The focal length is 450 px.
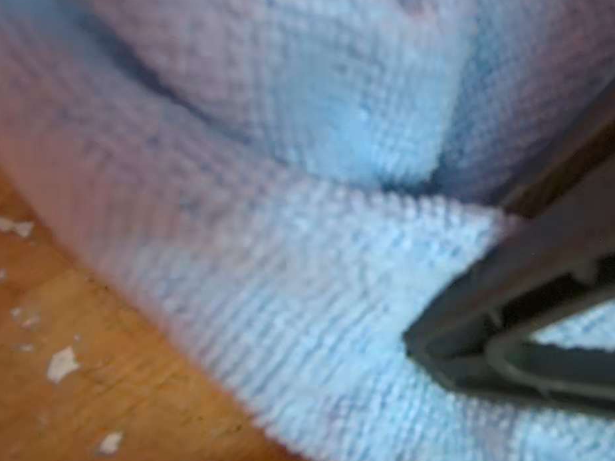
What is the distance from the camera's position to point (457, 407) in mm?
68

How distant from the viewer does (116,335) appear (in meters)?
0.103

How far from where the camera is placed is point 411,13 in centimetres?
7.0

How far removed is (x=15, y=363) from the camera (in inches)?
4.04

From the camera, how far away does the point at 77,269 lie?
4.12 inches

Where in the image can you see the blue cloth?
(280, 187)

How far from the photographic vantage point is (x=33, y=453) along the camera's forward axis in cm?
10.0

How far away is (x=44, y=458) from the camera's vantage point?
3.93 inches

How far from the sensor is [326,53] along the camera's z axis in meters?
0.067

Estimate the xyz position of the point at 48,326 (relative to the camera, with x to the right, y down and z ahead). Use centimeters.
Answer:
(-4.7, 1.7, 10.3)

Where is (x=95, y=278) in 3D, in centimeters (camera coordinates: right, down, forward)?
(-4.0, 0.9, 10.4)
